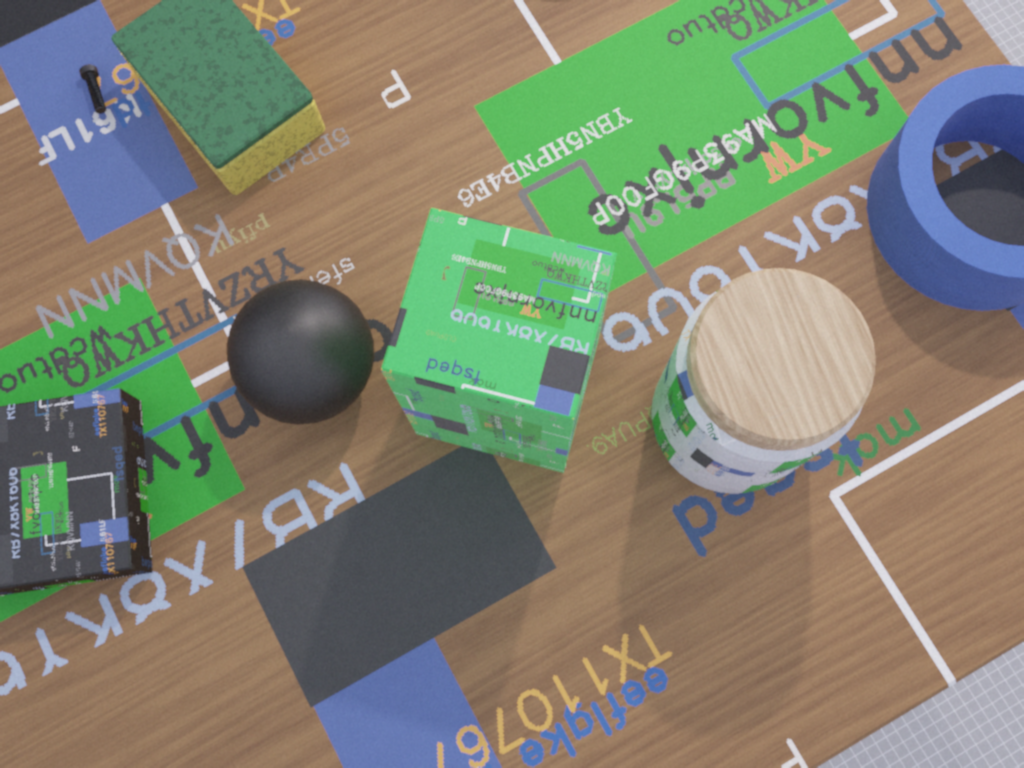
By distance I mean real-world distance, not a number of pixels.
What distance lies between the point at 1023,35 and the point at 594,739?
1.123 m

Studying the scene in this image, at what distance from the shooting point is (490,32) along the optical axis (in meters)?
0.559

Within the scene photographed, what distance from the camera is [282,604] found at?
1.608ft

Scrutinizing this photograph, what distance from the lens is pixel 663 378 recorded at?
46.1 cm

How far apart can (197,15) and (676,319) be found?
0.282 metres

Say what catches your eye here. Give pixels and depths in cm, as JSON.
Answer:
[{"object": "bolt", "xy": [93, 87], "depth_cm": 54.8}, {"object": "ball", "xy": [300, 352], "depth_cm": 45.2}]

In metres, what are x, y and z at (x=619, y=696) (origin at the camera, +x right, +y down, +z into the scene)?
(0.049, 0.142, 0.477)

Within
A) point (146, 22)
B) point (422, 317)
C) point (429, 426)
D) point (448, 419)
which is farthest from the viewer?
point (146, 22)

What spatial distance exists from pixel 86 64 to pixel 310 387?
23.5 centimetres

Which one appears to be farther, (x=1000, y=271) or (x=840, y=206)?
(x=840, y=206)

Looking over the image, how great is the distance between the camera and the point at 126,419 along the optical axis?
0.490 m

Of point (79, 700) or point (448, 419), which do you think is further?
point (79, 700)

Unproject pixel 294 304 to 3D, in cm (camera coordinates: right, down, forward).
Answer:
(-9.5, -3.5, 45.8)

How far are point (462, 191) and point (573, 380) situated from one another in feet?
0.616

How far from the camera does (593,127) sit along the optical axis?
54.5cm

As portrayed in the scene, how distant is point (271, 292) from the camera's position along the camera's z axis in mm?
465

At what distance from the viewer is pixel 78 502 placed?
1.557 feet

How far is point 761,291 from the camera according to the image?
402 millimetres
